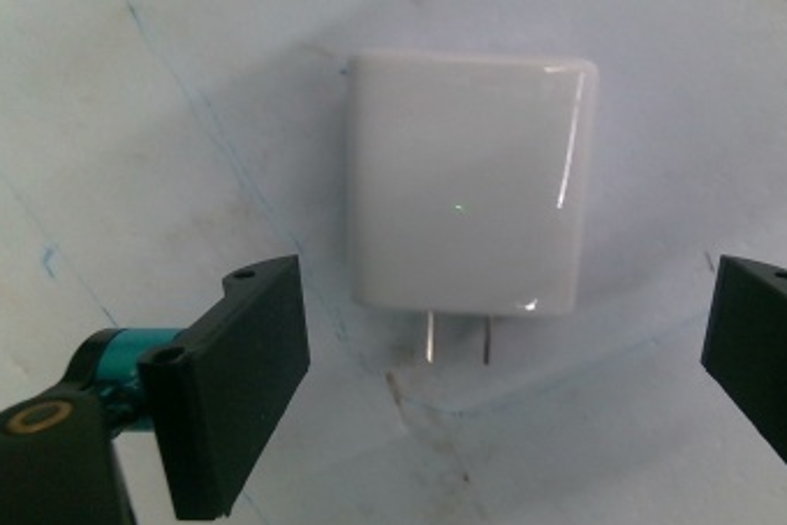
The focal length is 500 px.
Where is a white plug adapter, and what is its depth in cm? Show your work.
Pixel: (473, 123)
Opposite edges: (463, 312), (474, 56)
Apparent size = √((474 - 463)² + (312 - 56)²) = 256 px
Real size ≈ 4.7 cm
Distance = focal length × real size / apparent size = 500 × 4.7 / 256 = 9.2 cm
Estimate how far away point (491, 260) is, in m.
0.096
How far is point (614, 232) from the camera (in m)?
0.120
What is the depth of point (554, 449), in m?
0.134
